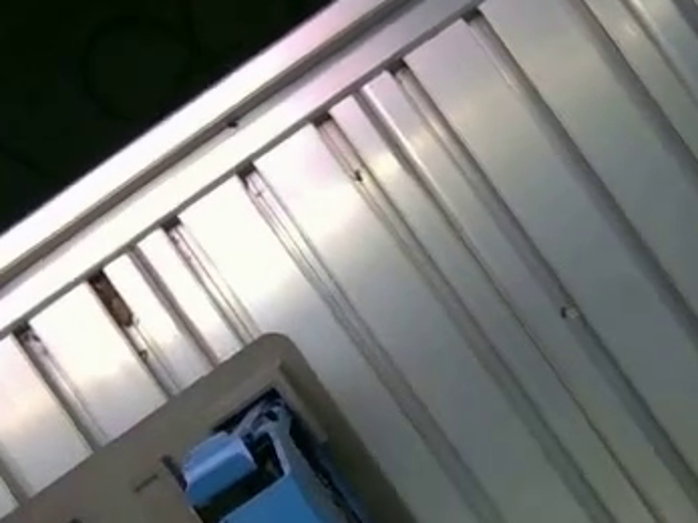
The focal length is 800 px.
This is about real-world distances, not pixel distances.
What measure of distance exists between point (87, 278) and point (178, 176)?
6.0 centimetres

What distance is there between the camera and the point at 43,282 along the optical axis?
13.36 inches

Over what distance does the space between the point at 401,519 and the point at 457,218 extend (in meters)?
0.13

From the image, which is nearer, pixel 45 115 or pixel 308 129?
pixel 308 129

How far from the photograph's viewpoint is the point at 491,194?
0.36 metres

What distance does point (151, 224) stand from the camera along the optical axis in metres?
0.34

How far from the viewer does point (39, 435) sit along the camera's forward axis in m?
0.33

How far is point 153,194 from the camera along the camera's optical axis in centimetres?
34.6

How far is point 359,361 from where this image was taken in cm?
34.3

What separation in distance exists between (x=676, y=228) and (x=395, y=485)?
166mm

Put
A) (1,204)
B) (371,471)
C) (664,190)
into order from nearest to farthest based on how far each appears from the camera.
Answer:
(371,471) < (664,190) < (1,204)

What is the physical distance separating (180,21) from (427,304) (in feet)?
3.20

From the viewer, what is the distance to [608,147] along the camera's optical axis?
0.36 meters

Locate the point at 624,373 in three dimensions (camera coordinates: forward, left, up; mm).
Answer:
(351, -119, -49)

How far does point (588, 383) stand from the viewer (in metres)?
0.35

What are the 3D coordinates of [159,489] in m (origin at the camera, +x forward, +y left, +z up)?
(0.317, 0.078, -0.094)

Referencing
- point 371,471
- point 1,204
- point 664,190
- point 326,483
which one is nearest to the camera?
point 326,483

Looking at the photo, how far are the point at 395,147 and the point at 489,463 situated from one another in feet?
0.47

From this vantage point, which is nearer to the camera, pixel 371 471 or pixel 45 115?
pixel 371 471

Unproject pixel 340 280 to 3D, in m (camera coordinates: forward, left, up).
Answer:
(0.347, 0.004, -0.009)

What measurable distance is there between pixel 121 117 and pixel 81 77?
0.281 feet

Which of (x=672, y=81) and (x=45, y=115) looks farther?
(x=45, y=115)

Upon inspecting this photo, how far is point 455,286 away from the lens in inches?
13.77
